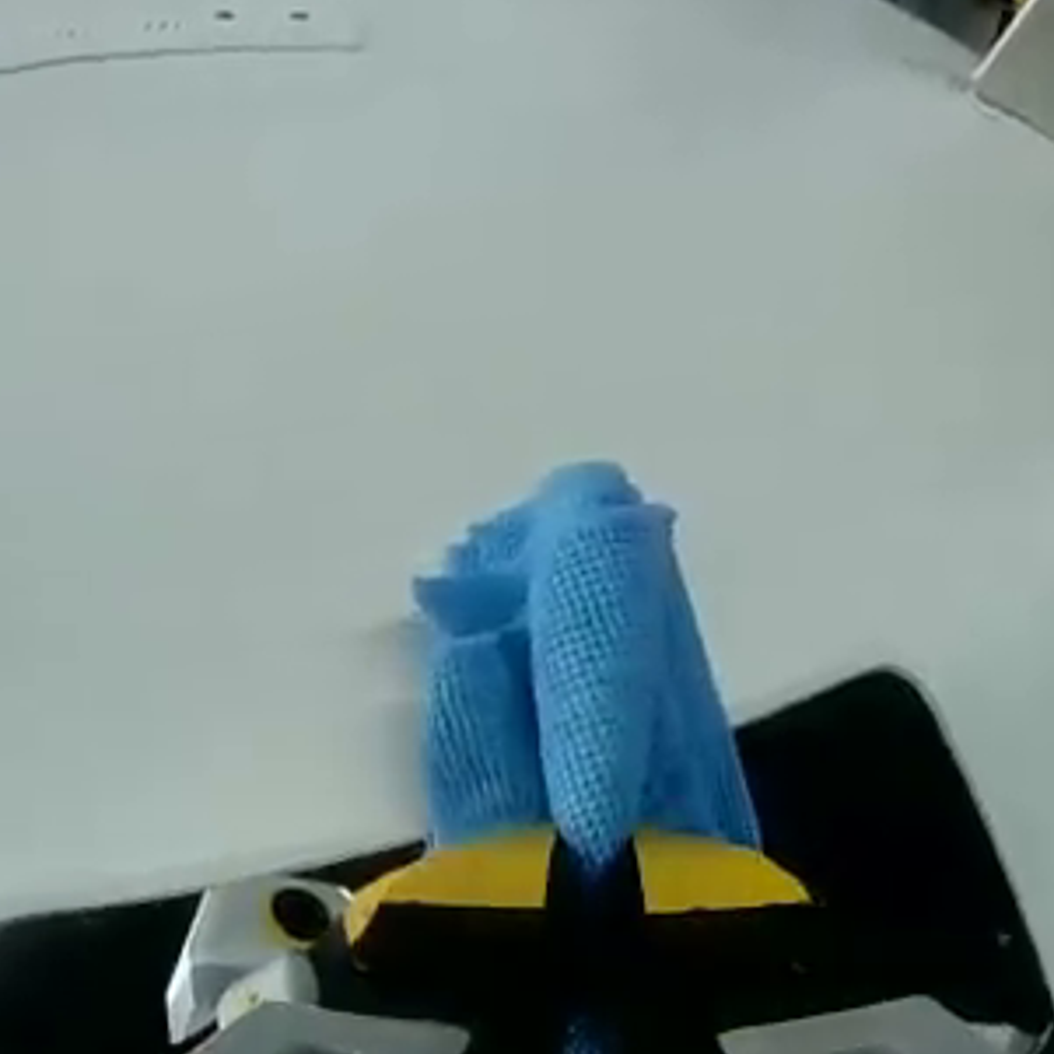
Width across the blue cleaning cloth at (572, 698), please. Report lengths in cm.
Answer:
about 5.2 cm
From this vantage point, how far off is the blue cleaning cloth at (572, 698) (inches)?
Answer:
about 4.9 in
